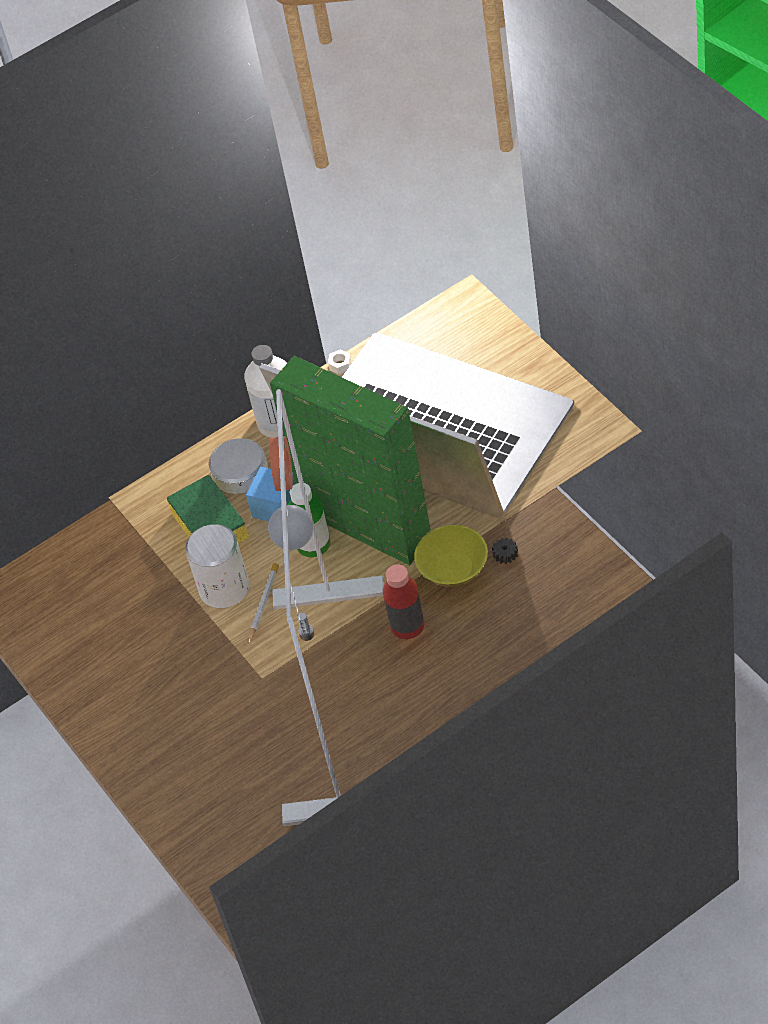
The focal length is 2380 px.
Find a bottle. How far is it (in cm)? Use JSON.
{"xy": [402, 603], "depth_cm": 326.6}
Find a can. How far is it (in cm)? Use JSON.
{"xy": [217, 566], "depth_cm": 332.3}
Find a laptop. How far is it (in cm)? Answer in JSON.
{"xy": [466, 408], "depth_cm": 356.1}
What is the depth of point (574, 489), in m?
4.243
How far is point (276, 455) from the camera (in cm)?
302.0
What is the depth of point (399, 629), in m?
3.317
